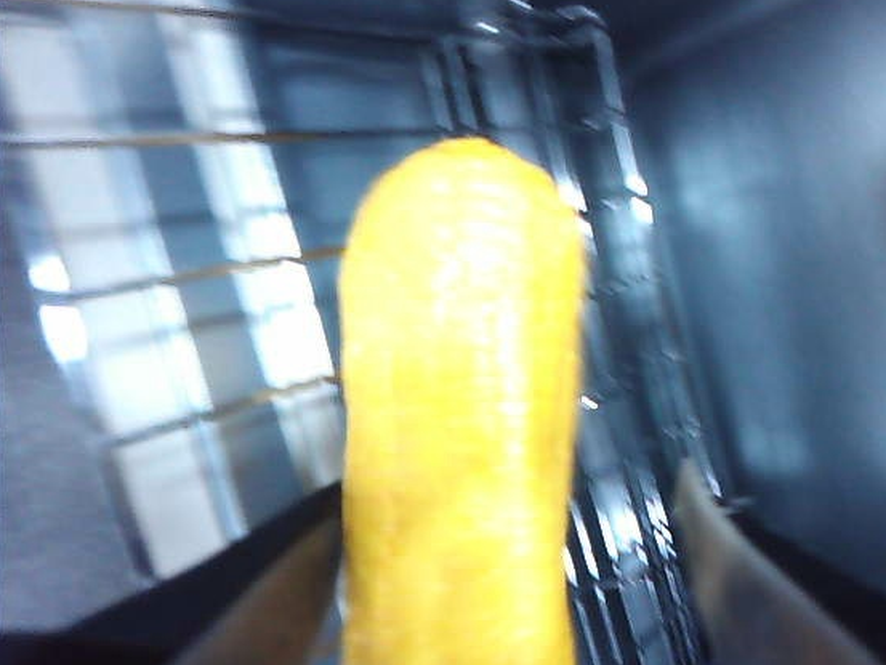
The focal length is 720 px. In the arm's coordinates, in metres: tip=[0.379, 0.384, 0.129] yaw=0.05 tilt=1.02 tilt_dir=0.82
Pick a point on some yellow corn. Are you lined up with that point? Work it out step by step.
Yellow corn: at (462, 430)
Where the gripper would land if it went straight down: (526, 535)
Offset right in the picture ~ -0.020 m
Offset up in the picture ~ 0.015 m
Picture right, in the arm's axes = (cos(yaw), sin(yaw)) = (cos(0.05), sin(0.05)) = (0.999, 0.050)
Picture up, in the arm's axes = (-sin(yaw), cos(yaw)) = (-0.050, 0.999)
Move = offset right * picture right + offset up * picture up = -0.020 * (0.999, 0.050) + 0.015 * (-0.050, 0.999) = (-0.021, 0.014) m
New position = tip + move = (0.379, 0.384) + (-0.021, 0.014) = (0.358, 0.398) m
Length of the move = sqrt((-0.021)**2 + 0.014**2) = 0.025 m
Lined up (within 0.02 m)? 0.025 >= 0.02, so no
